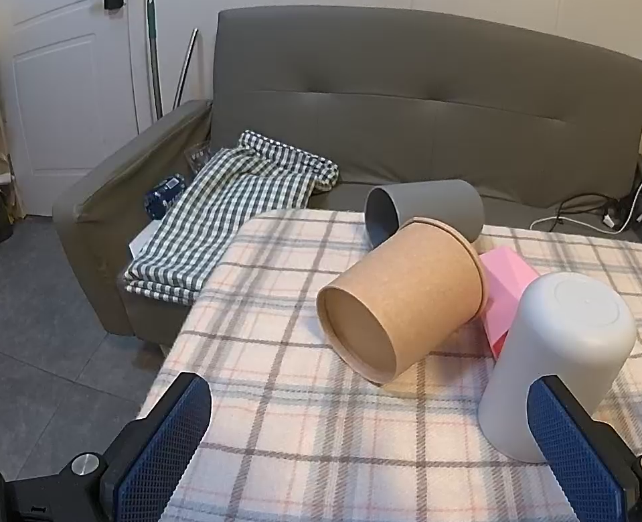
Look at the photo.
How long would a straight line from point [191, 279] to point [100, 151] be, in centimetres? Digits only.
98.7

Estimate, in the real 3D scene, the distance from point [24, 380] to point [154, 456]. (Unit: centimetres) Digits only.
112.3

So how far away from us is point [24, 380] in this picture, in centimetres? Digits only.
85.5

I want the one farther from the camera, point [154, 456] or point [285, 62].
point [285, 62]

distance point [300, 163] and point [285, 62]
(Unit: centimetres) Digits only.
26.2

